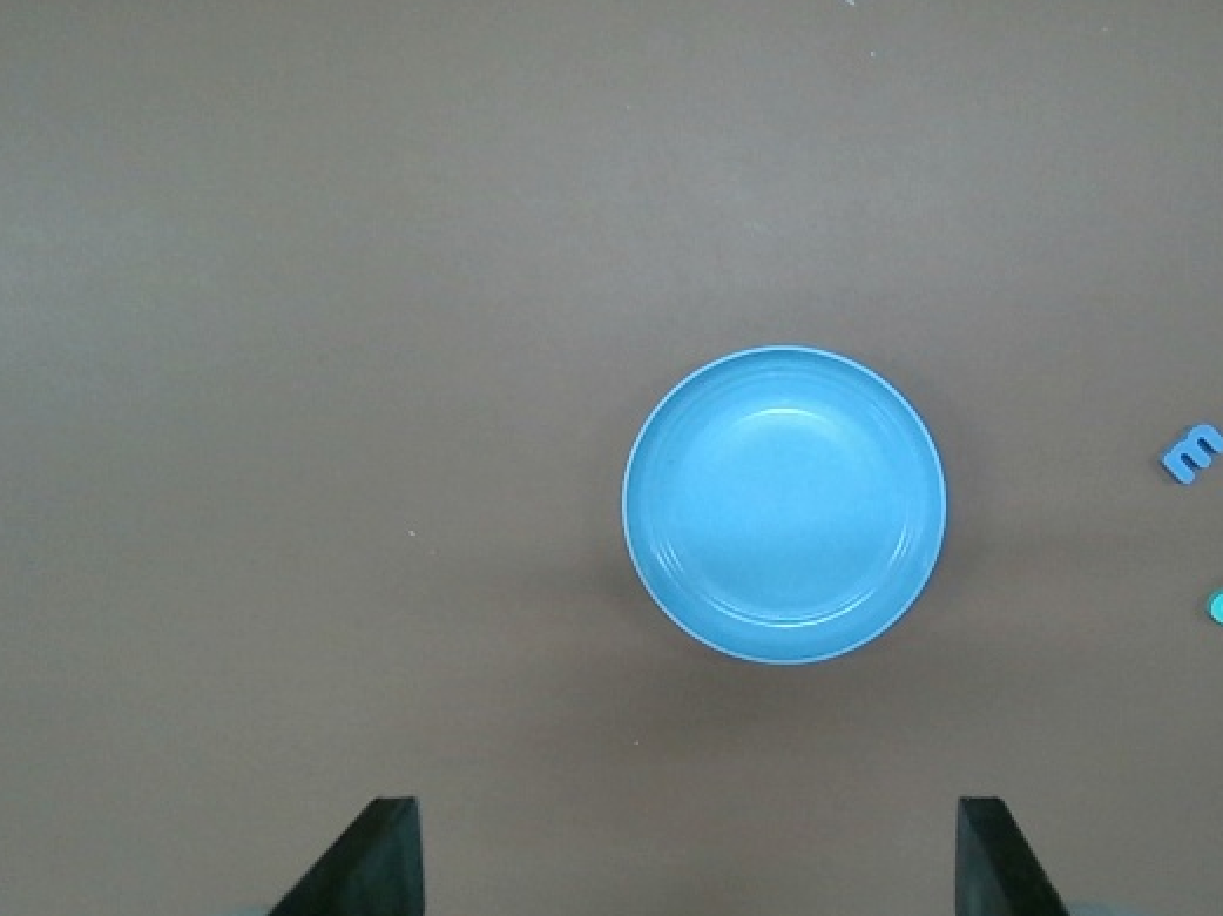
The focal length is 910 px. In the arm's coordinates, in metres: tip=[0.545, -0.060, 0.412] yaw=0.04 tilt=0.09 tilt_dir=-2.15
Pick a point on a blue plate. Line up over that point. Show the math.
Blue plate: at (785, 503)
Going straight down, the gripper lands at: (767, 466)
Gap right in the picture ≈ 0.011 m
Gap up in the picture ≈ -0.023 m
Picture right, in the arm's axes = (cos(yaw), sin(yaw)) = (cos(0.04), sin(0.04)) = (0.999, 0.040)
Picture up, in the arm's axes = (-sin(yaw), cos(yaw)) = (-0.040, 0.999)
Move = gap right * picture right + gap up * picture up = 0.011 * (0.999, 0.040) + (-0.023) * (-0.040, 0.999) = (0.012, -0.023) m
Target = tip + move = (0.545, -0.060) + (0.012, -0.023) = (0.557, -0.083) m
Distance to move = sqrt(0.012^2 + (-0.023)^2) = 0.026 m
Lined up before the move (within 0.02 m)? 0.026 >= 0.02, so no
